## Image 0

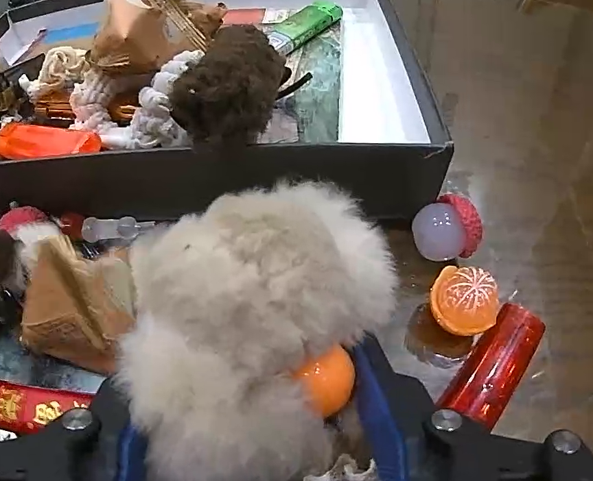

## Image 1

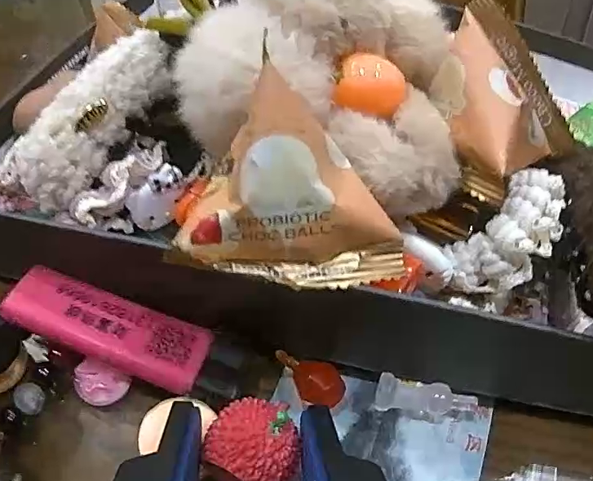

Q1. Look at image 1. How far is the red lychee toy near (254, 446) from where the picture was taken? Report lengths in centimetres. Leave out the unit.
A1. 10

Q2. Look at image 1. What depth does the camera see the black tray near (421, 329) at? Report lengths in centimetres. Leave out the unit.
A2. 12

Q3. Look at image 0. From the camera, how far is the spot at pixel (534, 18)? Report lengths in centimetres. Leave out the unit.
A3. 30

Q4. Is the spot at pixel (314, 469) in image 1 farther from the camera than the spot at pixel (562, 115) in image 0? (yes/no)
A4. no

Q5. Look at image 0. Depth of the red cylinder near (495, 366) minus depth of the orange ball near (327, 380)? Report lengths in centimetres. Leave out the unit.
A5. 3

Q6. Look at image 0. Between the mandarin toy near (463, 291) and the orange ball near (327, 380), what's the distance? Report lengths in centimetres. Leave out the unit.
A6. 6

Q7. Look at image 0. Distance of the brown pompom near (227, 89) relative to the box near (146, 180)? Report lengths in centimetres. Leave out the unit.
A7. 5

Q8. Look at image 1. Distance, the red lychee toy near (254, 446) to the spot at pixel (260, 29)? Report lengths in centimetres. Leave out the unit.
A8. 11

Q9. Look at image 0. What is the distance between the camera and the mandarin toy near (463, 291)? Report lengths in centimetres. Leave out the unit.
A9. 13

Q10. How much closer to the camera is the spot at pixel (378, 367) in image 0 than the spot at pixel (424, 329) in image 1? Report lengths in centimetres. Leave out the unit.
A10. 3

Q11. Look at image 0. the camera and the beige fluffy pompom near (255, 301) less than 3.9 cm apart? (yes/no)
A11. no

